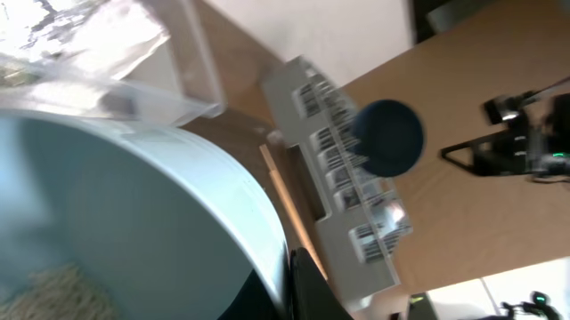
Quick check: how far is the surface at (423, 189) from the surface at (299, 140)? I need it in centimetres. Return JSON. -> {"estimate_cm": 67.4}
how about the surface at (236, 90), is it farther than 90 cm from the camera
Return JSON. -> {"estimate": false}
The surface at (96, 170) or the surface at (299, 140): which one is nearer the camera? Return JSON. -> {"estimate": "surface at (96, 170)"}
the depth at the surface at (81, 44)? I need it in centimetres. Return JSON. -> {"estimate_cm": 20.3}
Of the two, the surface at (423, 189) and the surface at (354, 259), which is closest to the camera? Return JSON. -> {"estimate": "surface at (354, 259)"}
